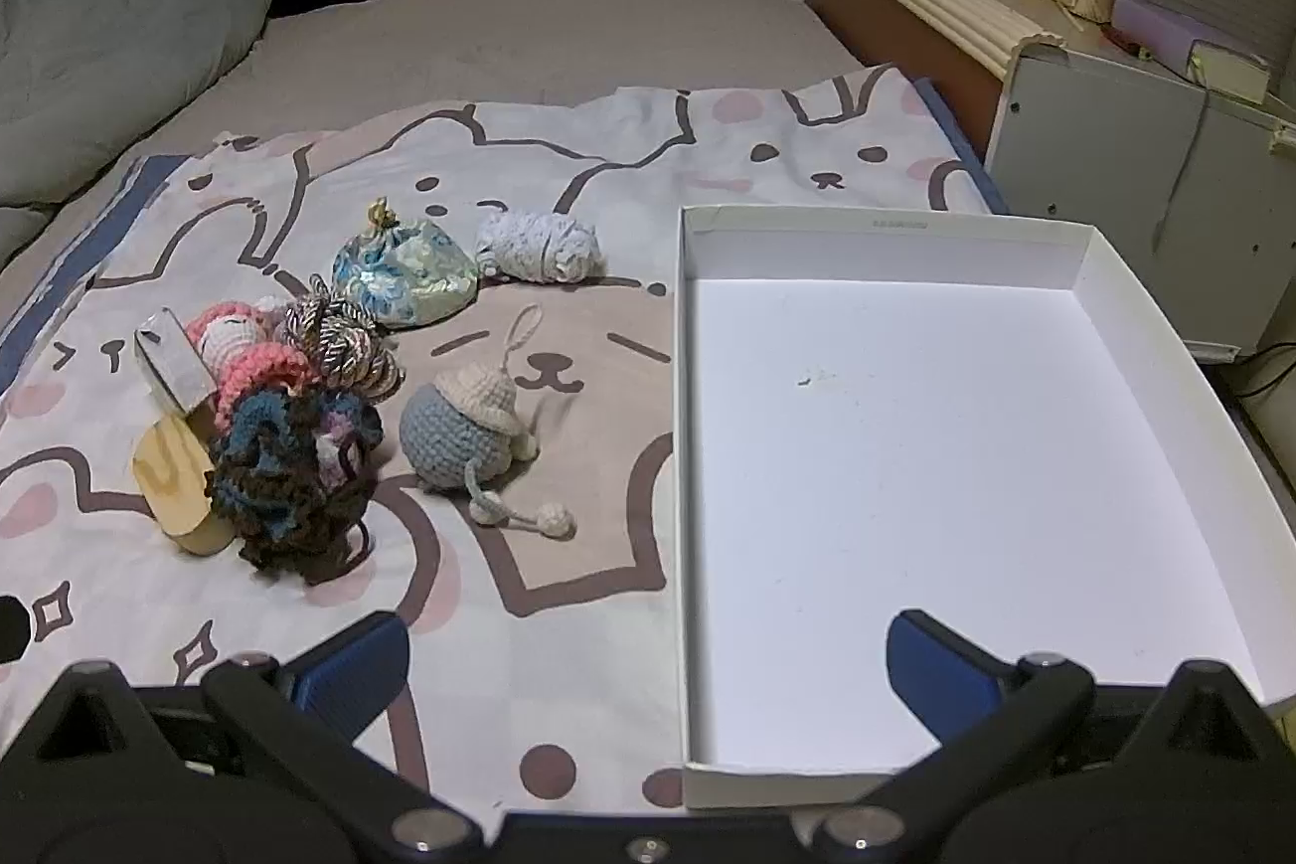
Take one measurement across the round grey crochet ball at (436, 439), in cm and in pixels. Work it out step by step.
Actual size ≈ 4.9 cm
Edges: (401, 415), (493, 477)
Size in pixels = √((493 - 401)² + (477 - 415)²) = 111 px
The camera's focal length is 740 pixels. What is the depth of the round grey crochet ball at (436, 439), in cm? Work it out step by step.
Depth = focal length · actual size / size in pixels = 740 · 4.9 / 111 = 32.7 cm
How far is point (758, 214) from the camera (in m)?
0.410
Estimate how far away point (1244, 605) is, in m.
0.253
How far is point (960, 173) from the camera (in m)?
0.490
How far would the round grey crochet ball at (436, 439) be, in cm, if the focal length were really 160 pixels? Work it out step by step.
Depth = focal length · actual size / size in pixels = 160 · 4.9 / 111 = 7.1 cm
